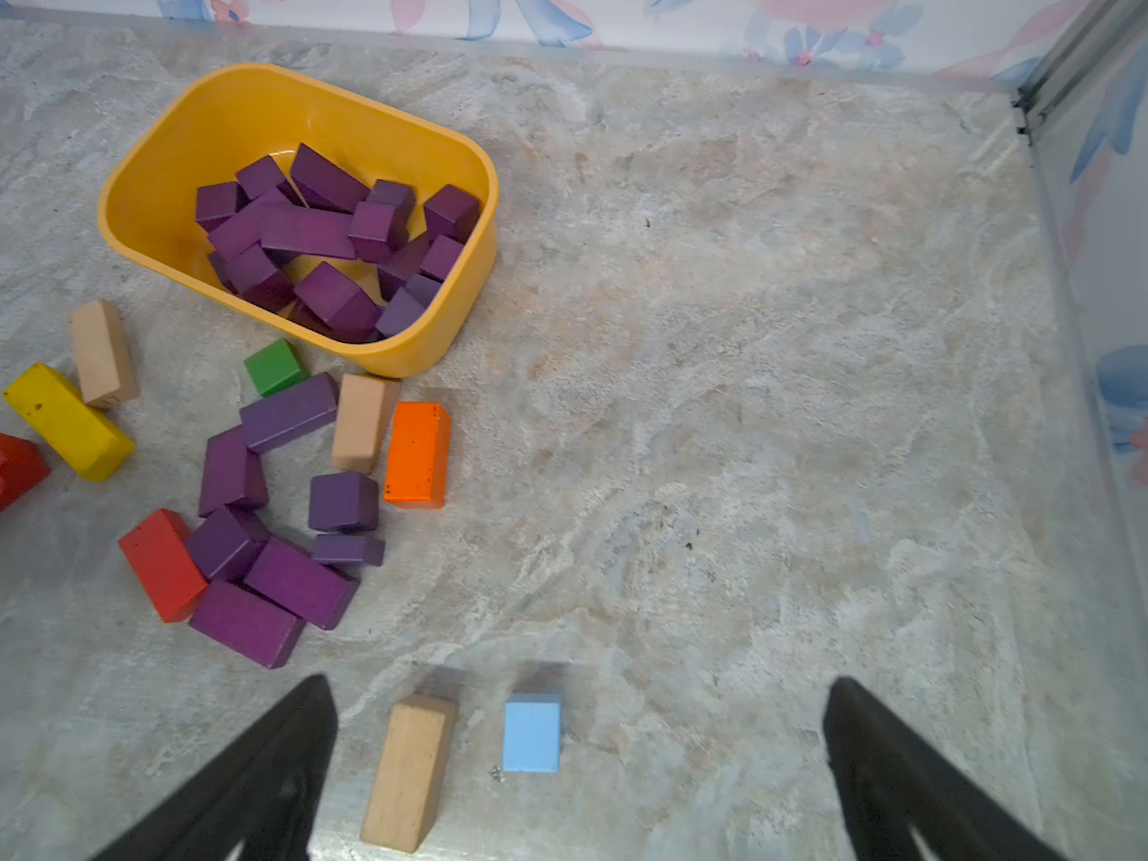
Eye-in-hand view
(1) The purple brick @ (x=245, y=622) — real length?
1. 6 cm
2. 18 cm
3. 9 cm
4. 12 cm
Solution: 1
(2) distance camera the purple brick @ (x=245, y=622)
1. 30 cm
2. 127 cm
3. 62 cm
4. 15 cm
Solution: 1
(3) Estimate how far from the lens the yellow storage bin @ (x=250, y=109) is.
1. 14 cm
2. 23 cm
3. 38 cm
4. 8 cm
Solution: 3
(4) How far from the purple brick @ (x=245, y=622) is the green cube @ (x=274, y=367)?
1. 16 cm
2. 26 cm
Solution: 1
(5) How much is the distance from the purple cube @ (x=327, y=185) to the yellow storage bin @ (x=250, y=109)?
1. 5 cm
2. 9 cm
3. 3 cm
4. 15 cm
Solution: 2
